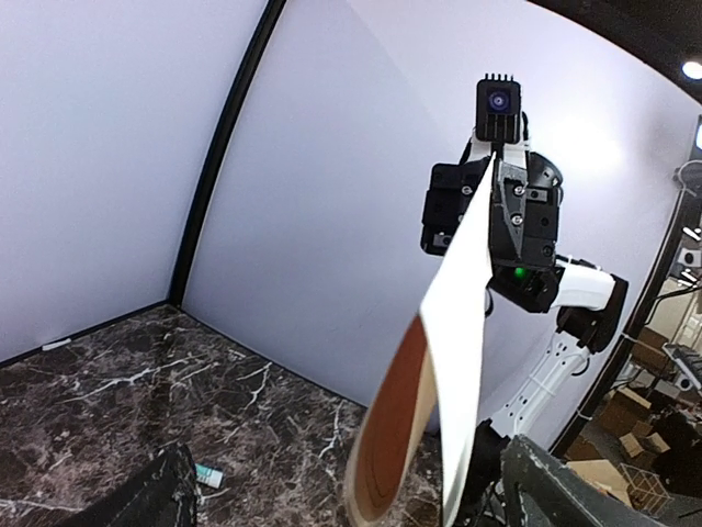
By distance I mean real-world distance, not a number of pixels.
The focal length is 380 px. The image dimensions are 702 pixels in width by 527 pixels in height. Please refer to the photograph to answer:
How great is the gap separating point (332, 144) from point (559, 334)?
1.856ft

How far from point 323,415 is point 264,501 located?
0.254 metres

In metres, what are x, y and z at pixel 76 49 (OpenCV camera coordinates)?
(-0.377, -0.305, 0.381)

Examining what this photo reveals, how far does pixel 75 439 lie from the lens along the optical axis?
0.381m

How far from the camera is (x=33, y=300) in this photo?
1.567ft

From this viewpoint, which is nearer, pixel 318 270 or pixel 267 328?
pixel 318 270

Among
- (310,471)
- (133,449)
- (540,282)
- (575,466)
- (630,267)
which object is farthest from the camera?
(575,466)

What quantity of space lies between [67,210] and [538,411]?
820 millimetres

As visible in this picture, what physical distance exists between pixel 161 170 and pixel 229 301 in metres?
0.354

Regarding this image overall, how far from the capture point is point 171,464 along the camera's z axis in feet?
0.262

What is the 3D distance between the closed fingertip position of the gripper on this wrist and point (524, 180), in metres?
0.210

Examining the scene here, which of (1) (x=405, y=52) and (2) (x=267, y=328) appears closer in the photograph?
(1) (x=405, y=52)

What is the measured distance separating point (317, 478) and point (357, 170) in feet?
1.894

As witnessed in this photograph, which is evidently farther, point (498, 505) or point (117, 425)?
point (498, 505)

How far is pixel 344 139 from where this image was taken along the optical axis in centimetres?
75.3

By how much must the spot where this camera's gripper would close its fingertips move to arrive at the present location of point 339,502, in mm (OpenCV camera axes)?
(-6, 295, 388)

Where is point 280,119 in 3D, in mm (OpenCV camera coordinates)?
(-136, -322, 784)

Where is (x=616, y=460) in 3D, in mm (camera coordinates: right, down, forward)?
(2288, 1620, 2252)

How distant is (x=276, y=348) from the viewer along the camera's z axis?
0.869 meters

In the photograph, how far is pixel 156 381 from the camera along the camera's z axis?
0.575m

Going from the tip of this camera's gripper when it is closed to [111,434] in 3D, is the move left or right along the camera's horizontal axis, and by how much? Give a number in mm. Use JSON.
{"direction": "left", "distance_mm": 325}

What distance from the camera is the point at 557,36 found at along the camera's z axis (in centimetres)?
59.2

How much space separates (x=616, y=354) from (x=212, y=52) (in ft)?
3.514

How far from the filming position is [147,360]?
0.615 metres

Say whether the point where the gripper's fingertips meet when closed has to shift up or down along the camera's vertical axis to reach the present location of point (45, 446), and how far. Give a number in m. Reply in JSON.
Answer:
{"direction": "down", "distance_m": 0.181}

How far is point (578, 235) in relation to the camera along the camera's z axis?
2.140 ft

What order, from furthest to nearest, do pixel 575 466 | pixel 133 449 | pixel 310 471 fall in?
pixel 575 466, pixel 310 471, pixel 133 449
